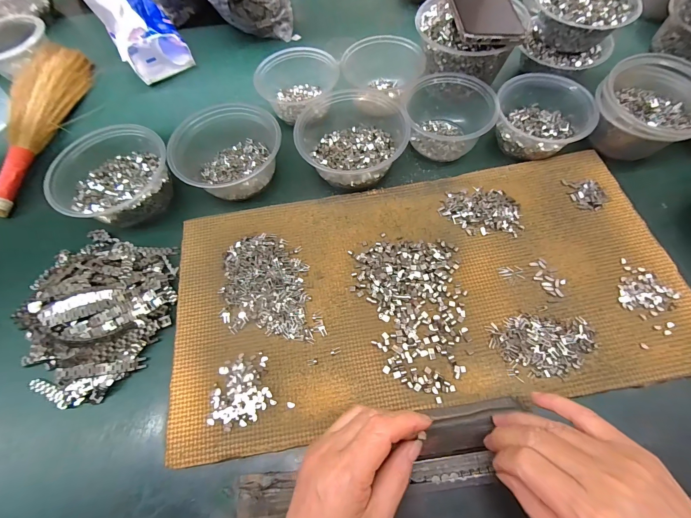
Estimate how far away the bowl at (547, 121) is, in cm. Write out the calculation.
Edge pixels: (498, 116), (599, 116)
Physical span ≈ 13.0 cm
Apparent span = 599 − 498 = 101 px
Focal length ≈ 310 px
Depth = focal length × physical span ÷ apparent span = 310 × 13.0 ÷ 101 = 39.9 cm
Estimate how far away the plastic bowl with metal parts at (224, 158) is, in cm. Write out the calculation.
Edge pixels: (166, 149), (279, 148)
Physical span ≈ 14.8 cm
Apparent span = √((279 − 166)² + (149 − 148)²) = 113 px
Depth = focal length × physical span ÷ apparent span = 310 × 14.8 ÷ 113 = 40.6 cm
